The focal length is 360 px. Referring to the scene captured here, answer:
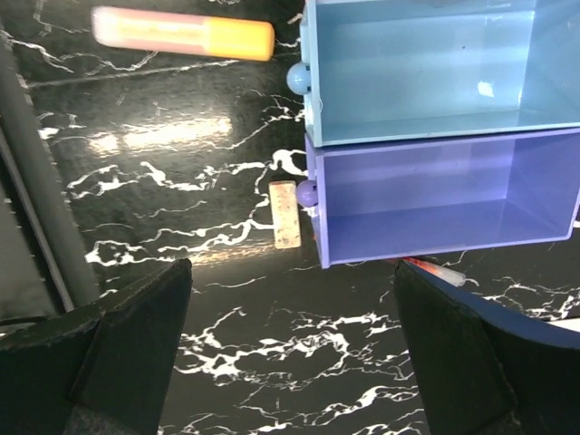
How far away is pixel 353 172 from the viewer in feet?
0.916

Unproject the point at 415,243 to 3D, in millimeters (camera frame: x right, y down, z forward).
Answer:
(83, 15, 241)

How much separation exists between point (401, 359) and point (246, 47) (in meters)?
0.313

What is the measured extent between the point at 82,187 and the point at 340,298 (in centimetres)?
23.8

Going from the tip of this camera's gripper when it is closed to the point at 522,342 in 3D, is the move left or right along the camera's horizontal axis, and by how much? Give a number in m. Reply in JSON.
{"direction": "right", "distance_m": 0.044}

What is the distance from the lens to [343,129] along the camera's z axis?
0.240 m

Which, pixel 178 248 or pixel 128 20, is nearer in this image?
pixel 128 20

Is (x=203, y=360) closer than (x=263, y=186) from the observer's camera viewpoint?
No

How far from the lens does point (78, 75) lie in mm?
252

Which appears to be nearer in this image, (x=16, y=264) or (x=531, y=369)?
(x=531, y=369)

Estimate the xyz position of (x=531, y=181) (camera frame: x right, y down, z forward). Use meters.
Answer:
(0.177, -0.030, 0.262)

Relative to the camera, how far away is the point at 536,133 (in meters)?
0.205

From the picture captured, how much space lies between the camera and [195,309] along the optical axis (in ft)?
1.066

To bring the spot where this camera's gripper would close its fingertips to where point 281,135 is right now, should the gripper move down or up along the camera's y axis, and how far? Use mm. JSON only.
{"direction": "up", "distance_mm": 85}

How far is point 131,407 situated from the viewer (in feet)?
0.313

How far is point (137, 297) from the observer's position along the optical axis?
0.101 meters

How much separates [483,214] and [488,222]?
14mm

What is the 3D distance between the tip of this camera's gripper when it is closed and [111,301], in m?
0.071

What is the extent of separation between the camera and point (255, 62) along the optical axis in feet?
0.831

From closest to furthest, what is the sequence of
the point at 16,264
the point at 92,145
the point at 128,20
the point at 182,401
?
the point at 128,20 < the point at 92,145 < the point at 16,264 < the point at 182,401

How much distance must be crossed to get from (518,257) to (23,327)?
17.61 inches

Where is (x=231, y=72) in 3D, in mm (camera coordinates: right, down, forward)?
(-45, -108, 255)

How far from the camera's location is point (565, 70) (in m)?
0.222

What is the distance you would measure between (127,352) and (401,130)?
0.189 meters

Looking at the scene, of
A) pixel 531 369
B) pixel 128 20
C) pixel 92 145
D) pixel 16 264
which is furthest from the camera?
pixel 16 264

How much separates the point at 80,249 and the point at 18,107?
11.8 centimetres

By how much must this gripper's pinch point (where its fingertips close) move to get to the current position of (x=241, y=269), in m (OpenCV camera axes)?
(-0.044, 0.023, 0.163)
